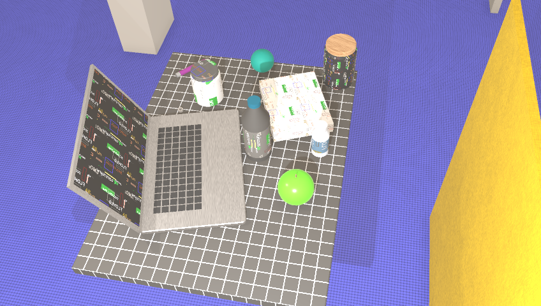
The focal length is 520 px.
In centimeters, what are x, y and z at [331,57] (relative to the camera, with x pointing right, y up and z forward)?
(15.8, 24.8, 135.5)

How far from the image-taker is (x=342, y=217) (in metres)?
2.01

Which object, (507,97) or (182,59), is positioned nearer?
(507,97)

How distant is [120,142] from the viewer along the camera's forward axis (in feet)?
4.00

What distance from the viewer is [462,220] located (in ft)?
4.74

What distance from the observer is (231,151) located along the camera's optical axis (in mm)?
1303

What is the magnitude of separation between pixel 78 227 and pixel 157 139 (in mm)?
891

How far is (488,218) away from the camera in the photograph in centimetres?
119.6

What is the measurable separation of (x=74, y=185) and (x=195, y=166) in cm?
32.3

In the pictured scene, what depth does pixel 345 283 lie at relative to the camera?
72.52 inches

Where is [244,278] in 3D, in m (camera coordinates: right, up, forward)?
(-0.056, -0.266, 1.100)

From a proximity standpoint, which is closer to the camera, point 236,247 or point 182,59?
point 236,247

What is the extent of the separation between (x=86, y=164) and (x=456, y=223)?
1.04 metres

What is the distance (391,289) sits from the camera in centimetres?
182.0

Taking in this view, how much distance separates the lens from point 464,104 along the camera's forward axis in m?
2.36

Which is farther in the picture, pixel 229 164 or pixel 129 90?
pixel 129 90

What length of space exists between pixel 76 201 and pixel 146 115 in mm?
915
